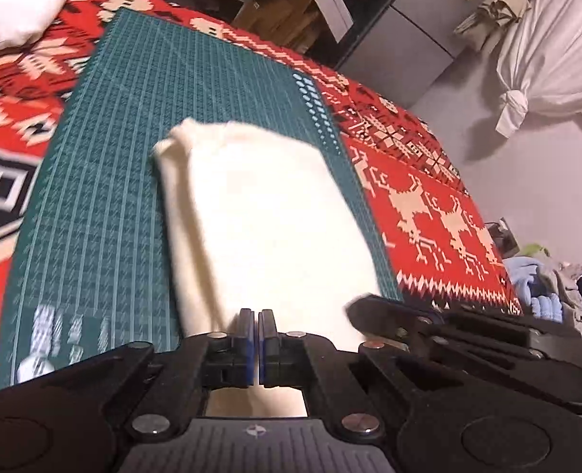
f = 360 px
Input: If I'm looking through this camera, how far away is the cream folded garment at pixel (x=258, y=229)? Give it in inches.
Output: 8.0 in
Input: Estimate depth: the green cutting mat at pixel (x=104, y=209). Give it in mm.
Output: 200 mm
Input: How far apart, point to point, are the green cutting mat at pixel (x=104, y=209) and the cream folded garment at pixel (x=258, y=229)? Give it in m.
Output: 0.098 m
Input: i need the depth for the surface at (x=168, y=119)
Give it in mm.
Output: 279 mm
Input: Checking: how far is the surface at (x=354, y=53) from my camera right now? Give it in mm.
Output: 1572 mm
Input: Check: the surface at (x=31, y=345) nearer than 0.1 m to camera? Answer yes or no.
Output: no
